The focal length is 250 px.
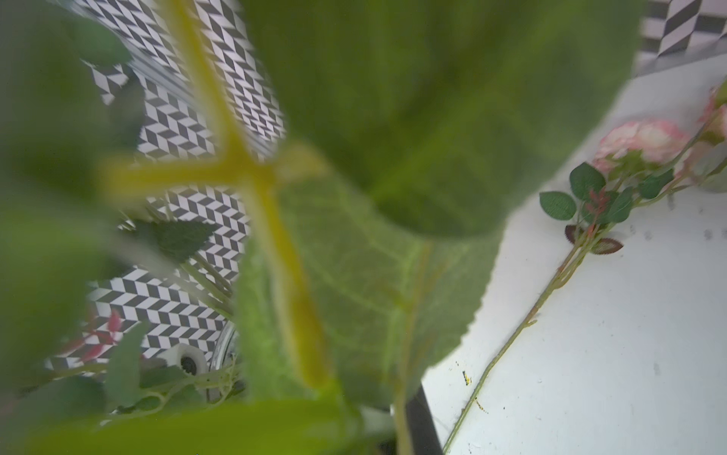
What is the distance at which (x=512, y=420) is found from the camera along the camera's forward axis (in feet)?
0.860

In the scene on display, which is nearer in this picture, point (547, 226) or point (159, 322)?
point (547, 226)

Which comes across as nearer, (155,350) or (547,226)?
(547,226)

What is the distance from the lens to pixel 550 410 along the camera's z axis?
249 mm

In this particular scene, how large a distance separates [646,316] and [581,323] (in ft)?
0.163

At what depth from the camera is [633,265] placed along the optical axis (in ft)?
0.830

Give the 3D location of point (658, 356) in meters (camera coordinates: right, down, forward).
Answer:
(0.255, 0.102, 0.224)

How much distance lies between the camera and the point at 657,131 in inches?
10.84

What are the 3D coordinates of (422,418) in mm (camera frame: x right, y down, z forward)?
(14, 46, 68)

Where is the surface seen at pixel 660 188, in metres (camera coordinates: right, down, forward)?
(0.300, -0.043, 0.262)

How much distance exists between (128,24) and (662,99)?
0.823 m

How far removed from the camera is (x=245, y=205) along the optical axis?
6.6cm

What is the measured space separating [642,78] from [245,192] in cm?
46.7

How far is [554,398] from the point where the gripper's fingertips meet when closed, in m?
0.257

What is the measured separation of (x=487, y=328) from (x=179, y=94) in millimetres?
753

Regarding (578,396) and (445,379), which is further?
(445,379)

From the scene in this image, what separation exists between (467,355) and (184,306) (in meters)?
0.715

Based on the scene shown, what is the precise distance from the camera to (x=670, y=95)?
286 millimetres

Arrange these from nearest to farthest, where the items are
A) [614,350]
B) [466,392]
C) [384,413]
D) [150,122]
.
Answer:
[384,413] < [614,350] < [466,392] < [150,122]

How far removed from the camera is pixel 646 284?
0.799 feet

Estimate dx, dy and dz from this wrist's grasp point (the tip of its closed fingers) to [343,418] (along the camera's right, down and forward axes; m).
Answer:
(-0.011, -0.010, -0.034)

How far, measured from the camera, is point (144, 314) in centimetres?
60.3

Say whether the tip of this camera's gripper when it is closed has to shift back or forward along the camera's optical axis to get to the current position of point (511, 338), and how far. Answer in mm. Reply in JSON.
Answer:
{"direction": "forward", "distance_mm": 193}

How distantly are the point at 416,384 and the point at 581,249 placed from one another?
0.983ft

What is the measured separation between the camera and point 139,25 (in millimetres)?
466

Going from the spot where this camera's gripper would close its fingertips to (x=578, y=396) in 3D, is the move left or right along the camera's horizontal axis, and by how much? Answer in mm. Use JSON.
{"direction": "right", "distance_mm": 193}

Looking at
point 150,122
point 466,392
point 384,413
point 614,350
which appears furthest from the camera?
point 150,122
